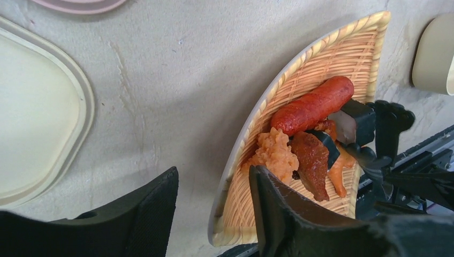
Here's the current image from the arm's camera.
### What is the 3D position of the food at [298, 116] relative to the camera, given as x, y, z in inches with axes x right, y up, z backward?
(2.2, 0.4, -7.3)

